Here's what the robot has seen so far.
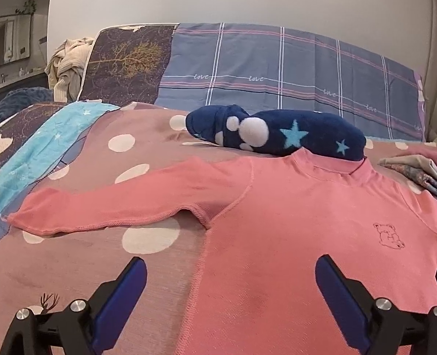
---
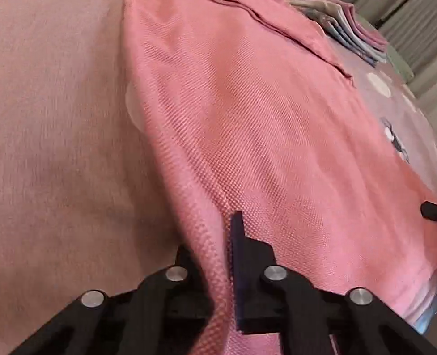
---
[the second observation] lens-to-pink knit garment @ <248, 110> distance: 169 millimeters
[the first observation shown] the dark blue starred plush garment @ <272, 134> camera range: 410 millimeters
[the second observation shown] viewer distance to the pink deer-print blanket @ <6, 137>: 88 millimeters
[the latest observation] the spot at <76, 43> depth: 131 millimeters
